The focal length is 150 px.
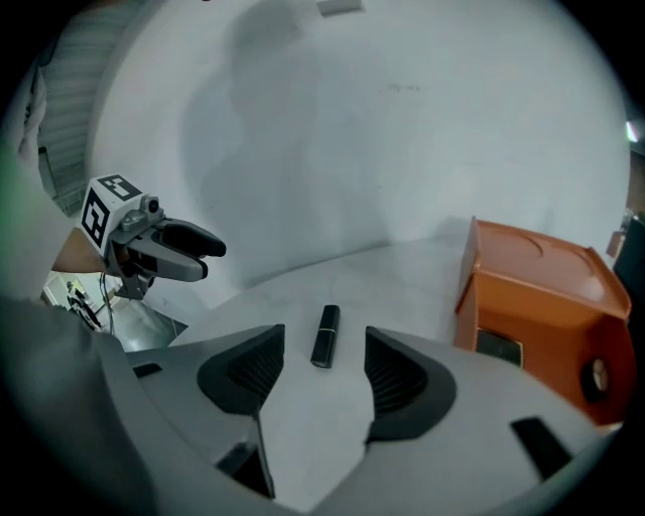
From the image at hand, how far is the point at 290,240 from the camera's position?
1.227ft

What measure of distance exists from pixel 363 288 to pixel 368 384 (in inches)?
5.27

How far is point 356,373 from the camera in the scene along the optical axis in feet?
0.42

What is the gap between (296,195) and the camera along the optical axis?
31.3cm

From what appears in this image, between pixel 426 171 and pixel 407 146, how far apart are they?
0.06 m

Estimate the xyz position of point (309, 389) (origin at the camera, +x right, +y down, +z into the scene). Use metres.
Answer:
(-0.013, 0.132, 0.122)

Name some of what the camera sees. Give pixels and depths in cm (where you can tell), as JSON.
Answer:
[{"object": "lipstick", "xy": [324, 335], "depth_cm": 15.6}, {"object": "box", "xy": [533, 302]}]

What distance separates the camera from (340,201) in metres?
0.30

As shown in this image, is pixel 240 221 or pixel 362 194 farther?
pixel 240 221

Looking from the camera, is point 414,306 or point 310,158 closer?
point 414,306

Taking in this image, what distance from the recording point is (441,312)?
0.16 meters

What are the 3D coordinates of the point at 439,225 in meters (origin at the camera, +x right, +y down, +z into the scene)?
(0.255, -0.067, 0.284)

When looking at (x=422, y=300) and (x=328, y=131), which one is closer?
(x=422, y=300)

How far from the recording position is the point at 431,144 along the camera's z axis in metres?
0.21

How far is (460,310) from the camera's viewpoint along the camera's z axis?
0.453 feet

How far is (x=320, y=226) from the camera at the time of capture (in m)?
0.34

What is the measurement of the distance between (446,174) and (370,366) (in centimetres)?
34.7

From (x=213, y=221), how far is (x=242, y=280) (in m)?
0.22
